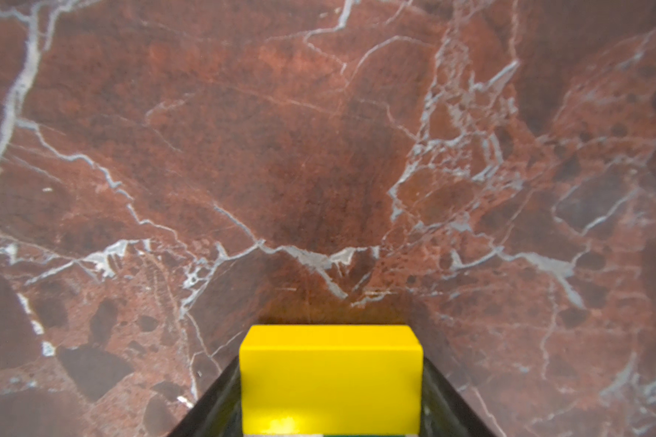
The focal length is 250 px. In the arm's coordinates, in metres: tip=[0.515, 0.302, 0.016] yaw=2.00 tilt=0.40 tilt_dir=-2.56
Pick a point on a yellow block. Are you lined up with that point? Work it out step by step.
Yellow block: at (330, 380)
Going straight down, the gripper lands at: (331, 365)
Gap right in the picture ≈ 0.000 m
Gap up in the picture ≈ 0.003 m
Picture right, in the arm's axes = (cos(yaw), sin(yaw)) = (cos(2.00), sin(2.00)) = (-0.416, 0.909)
Picture up, in the arm's axes = (-sin(yaw), cos(yaw)) = (-0.909, -0.416)
Move = gap right × picture right + gap up × picture up = 0.000 × (-0.416, 0.909) + 0.003 × (-0.909, -0.416) = (-0.003, -0.001) m
New position = tip + move = (0.515, 0.302) + (-0.003, -0.001) = (0.512, 0.301) m
Length of the move = √((-0.003)² + (-0.001)²) = 0.003 m
Lined up (within 0.02 m)? 0.003 < 0.02, so yes
